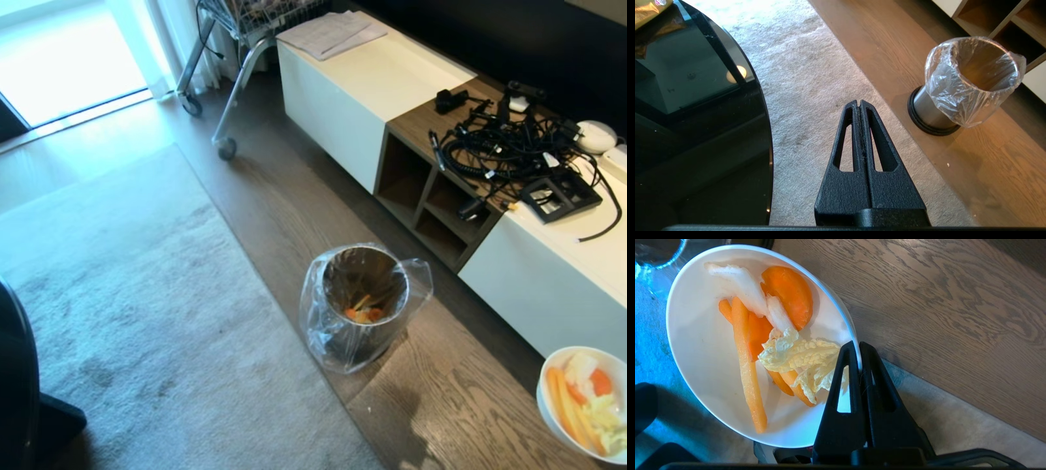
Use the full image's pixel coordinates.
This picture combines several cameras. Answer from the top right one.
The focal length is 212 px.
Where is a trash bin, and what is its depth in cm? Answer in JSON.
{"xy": [969, 83], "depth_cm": 54.7}
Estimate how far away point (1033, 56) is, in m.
0.813
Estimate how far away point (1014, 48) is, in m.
0.817
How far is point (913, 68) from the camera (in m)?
0.953
